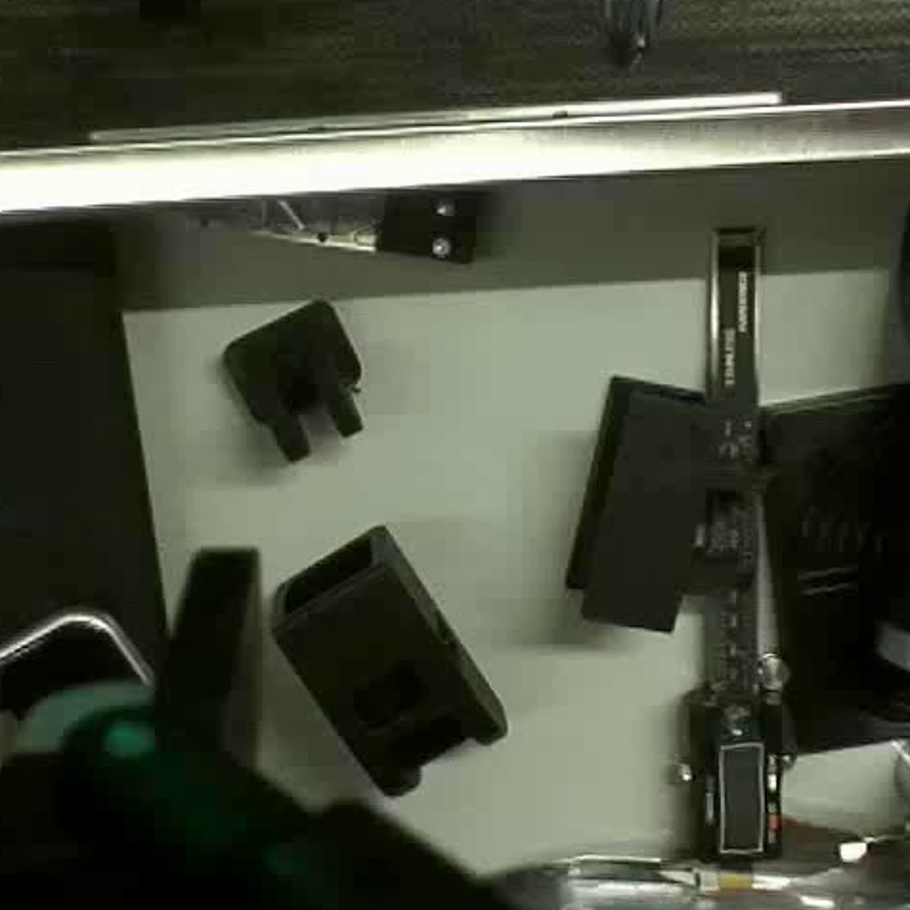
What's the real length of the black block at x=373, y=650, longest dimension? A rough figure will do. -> 74 millimetres
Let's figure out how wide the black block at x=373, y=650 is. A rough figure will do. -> 49 millimetres
